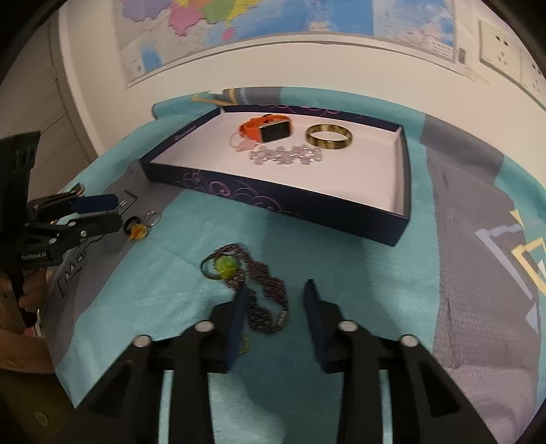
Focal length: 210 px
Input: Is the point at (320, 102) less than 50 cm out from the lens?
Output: yes
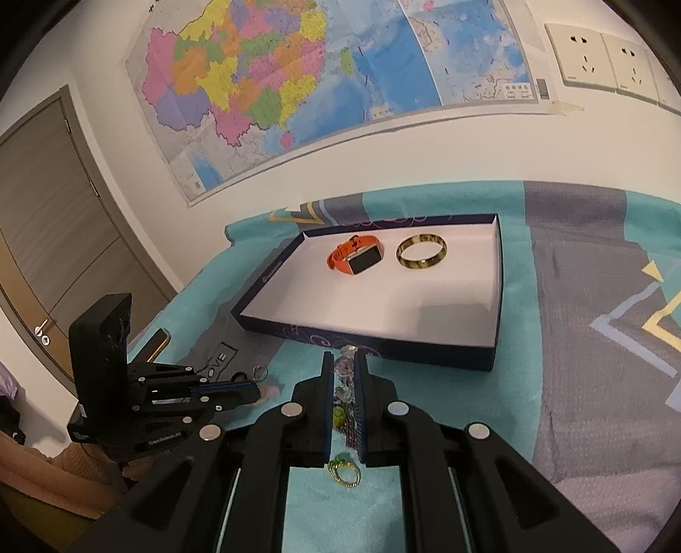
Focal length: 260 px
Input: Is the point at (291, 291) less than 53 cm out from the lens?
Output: yes
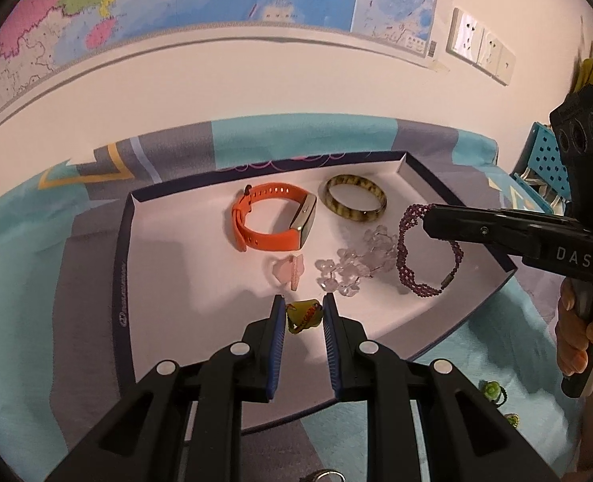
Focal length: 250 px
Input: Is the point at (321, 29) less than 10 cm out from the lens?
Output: no
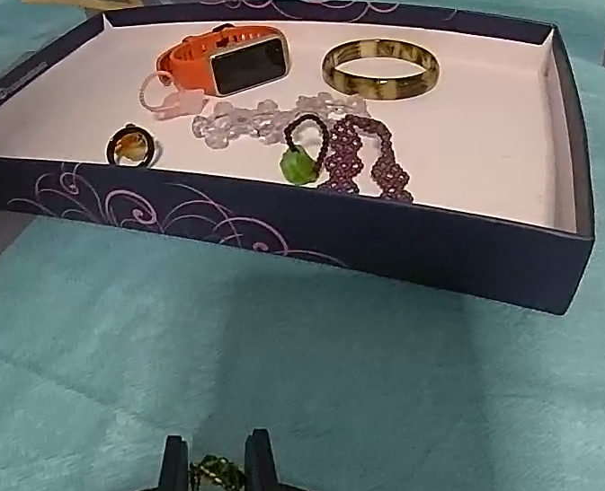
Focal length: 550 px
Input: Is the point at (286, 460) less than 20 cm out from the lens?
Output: yes
